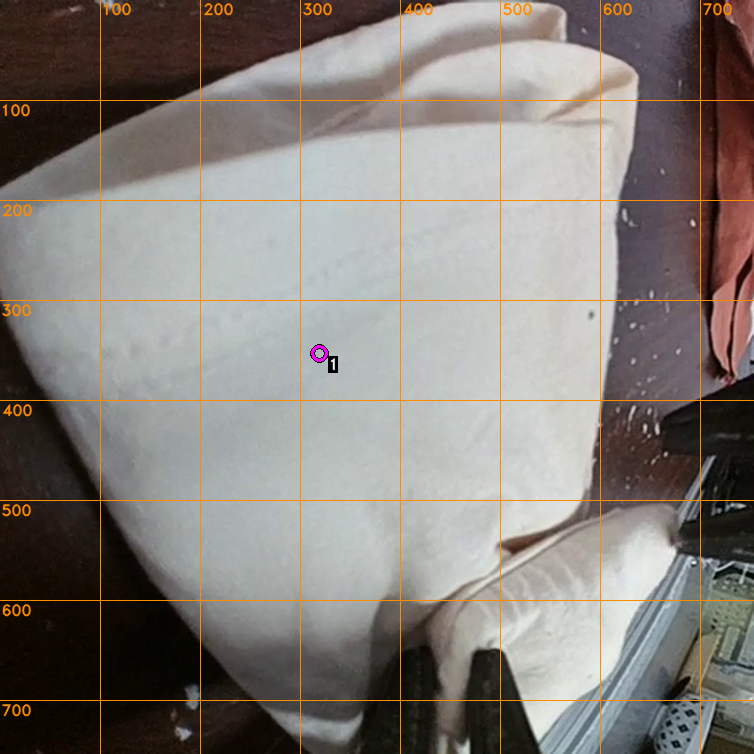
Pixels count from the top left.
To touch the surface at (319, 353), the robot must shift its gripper 17 mm to the left, 64 mm up and 2 mm back.
